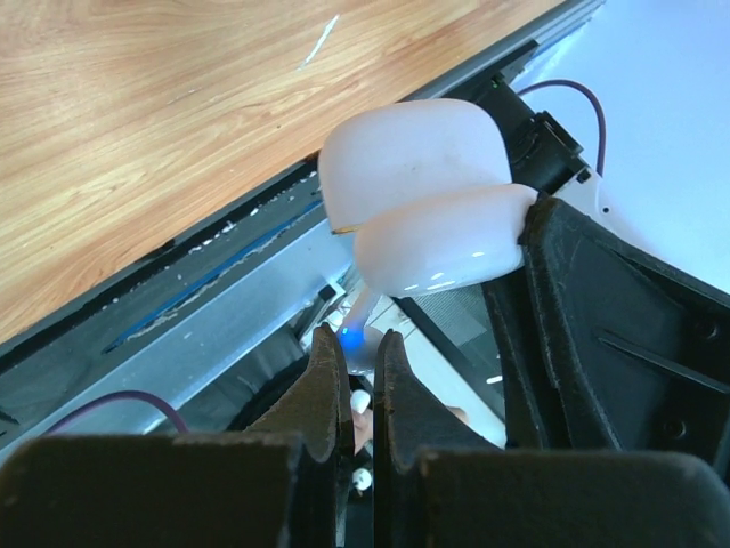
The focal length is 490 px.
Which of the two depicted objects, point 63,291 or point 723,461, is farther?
point 63,291

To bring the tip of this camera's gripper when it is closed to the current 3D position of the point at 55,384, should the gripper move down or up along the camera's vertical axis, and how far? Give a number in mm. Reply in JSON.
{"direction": "down", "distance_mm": 58}

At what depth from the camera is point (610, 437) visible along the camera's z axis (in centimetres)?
12.3

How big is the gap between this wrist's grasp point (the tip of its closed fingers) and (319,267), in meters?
0.571

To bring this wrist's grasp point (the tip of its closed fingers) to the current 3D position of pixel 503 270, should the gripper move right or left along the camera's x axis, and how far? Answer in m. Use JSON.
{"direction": "right", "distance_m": 0.033}

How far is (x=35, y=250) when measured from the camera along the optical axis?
0.213 m

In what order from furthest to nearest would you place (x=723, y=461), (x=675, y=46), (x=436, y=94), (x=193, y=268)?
1. (x=675, y=46)
2. (x=436, y=94)
3. (x=193, y=268)
4. (x=723, y=461)

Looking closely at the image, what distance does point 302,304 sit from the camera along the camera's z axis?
896mm

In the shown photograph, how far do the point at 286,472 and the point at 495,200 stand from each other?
9.3 cm

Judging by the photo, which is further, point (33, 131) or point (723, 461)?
point (33, 131)

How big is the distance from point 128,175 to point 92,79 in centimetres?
6.1

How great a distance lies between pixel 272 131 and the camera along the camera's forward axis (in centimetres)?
28.2

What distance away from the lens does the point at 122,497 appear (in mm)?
32

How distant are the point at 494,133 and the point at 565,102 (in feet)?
2.483

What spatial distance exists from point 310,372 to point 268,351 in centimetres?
84.1

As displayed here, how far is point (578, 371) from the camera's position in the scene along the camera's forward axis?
0.394 feet

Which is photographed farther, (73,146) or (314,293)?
(314,293)

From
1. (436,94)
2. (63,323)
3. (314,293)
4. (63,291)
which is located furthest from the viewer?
(314,293)

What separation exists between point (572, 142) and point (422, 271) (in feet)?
1.449

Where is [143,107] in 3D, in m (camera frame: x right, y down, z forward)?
(-0.085, -0.064, 0.190)

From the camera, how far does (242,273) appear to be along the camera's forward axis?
460 mm

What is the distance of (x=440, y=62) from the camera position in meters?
0.391

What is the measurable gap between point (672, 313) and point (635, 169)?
0.748 m

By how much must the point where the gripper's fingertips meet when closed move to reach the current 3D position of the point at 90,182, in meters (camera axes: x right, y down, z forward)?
(-0.112, -0.057, 0.053)

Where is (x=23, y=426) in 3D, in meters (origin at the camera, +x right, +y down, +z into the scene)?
(-0.247, 0.110, 0.354)

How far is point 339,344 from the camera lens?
0.407ft

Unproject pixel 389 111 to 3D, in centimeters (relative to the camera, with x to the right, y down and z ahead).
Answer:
(0.6, -4.2, 12.9)
